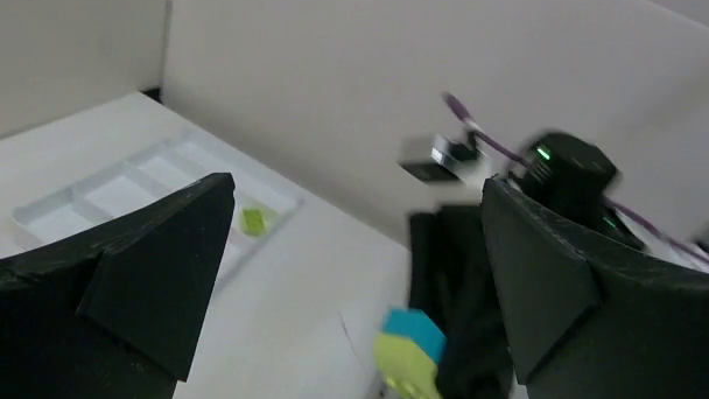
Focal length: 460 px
Does the yellow-green lego at (408, 370) lie on the left-hand or right-hand side of the gripper? Reply in plain English.
The answer is right.

